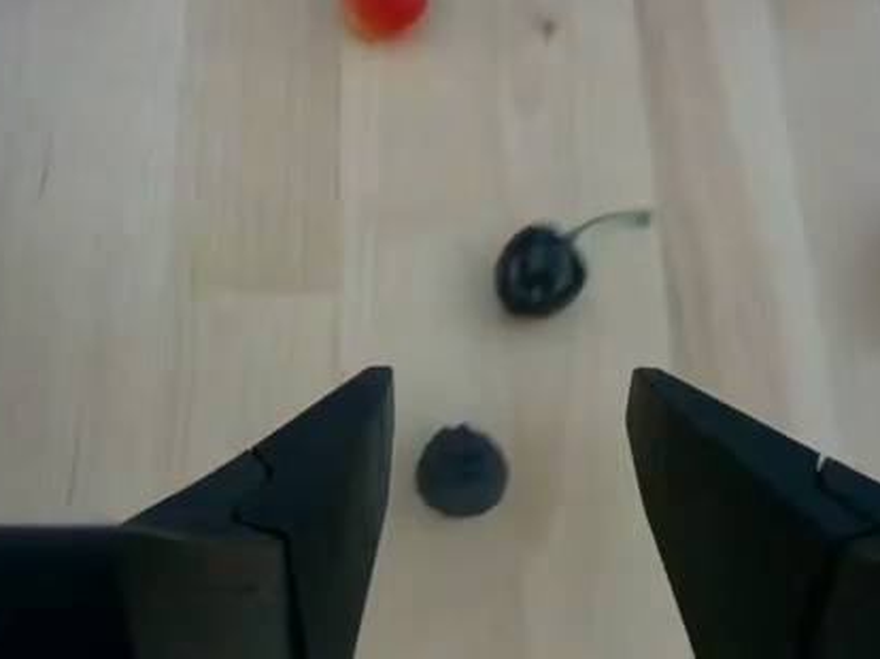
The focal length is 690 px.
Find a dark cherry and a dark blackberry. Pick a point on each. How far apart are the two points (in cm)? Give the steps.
Dark cherry: pixel (540, 271), depth ≈ 18.1 cm
Dark blackberry: pixel (462, 468), depth ≈ 17.2 cm
Offset in the image plane ≈ 5.4 cm
Depth offset = 18.1 - 17.2 = 0.9 cm
Distance = sqrt(offset in the image plane^2 + depth offset^2) = sqrt(5.4^2 + 0.9^2) = 5.5 cm
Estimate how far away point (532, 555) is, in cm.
17.8
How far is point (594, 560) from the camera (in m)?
0.179
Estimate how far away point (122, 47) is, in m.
0.213
